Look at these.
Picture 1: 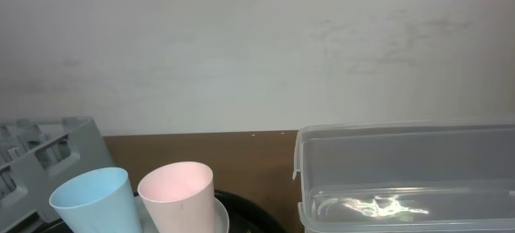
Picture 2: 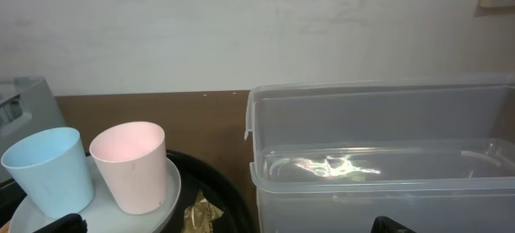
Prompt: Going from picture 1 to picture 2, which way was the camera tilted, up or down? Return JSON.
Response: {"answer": "down"}

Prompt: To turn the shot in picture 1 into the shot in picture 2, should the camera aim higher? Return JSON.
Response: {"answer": "no"}

